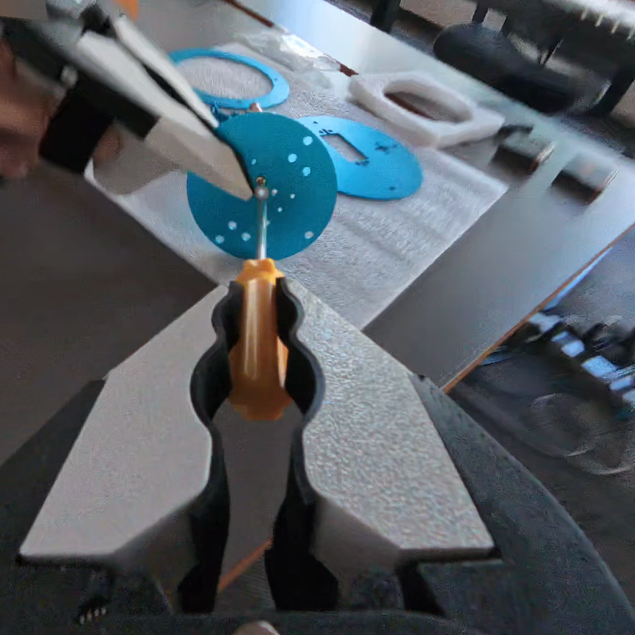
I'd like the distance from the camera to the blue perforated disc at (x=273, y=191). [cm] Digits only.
25.1

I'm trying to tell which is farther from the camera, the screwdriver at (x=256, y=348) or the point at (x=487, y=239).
point at (x=487, y=239)

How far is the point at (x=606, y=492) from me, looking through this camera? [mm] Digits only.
1164

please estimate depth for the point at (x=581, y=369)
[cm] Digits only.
141.2

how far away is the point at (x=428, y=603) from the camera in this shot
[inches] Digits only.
2.4

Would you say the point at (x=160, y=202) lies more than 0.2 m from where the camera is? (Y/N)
Y.

